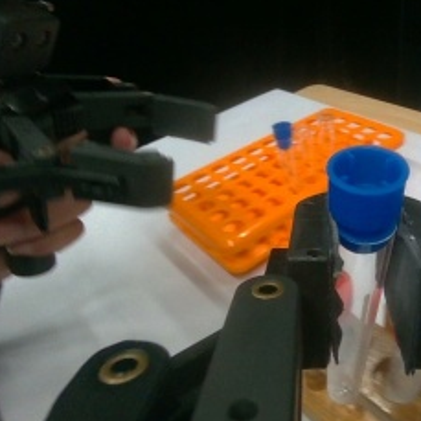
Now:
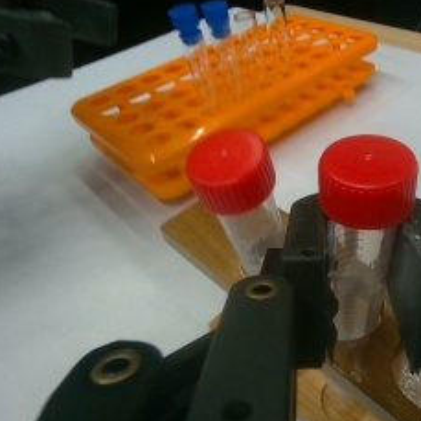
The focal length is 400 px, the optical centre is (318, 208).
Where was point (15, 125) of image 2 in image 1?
hidden
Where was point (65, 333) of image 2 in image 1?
hidden
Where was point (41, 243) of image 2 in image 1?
[135, 306]
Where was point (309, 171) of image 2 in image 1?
hidden
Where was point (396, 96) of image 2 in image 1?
[419, 182]
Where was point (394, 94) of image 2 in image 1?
[418, 180]
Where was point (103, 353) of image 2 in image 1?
on the gripper
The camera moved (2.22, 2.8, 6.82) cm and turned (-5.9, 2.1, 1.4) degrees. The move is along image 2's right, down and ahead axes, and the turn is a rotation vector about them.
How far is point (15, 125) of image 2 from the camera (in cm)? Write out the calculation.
Match in image 1: hidden, so can't triangulate
Depth by eye ≈ 38.6 cm
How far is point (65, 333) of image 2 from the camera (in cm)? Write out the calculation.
Match in image 1: hidden, so can't triangulate
Depth by eye ≈ 21.6 cm
